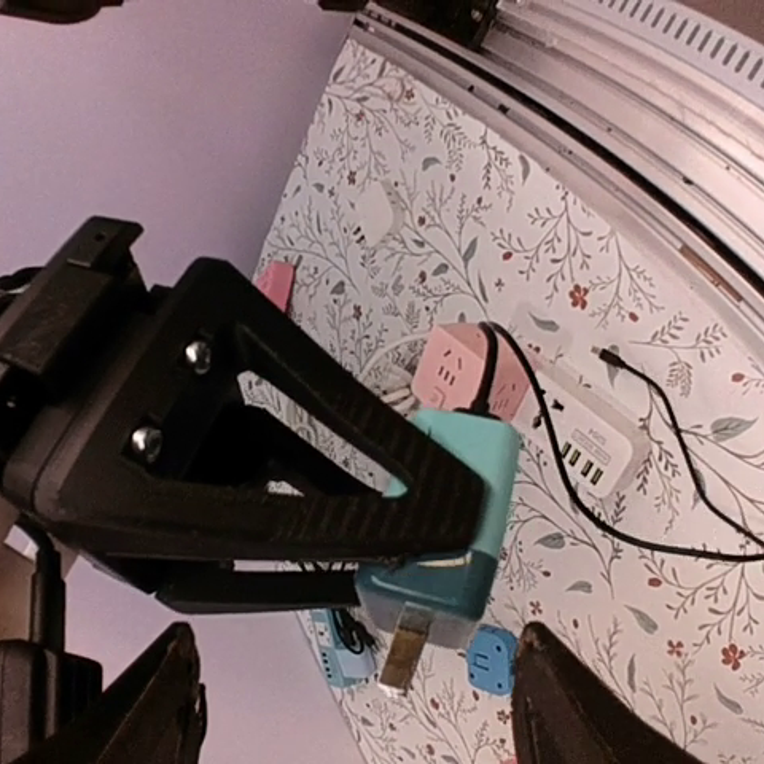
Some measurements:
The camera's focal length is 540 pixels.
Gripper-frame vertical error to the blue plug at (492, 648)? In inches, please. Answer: 12.8 inches down
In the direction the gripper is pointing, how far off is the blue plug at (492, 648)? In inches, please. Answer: roughly 9.2 inches
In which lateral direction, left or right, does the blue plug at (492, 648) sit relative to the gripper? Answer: right
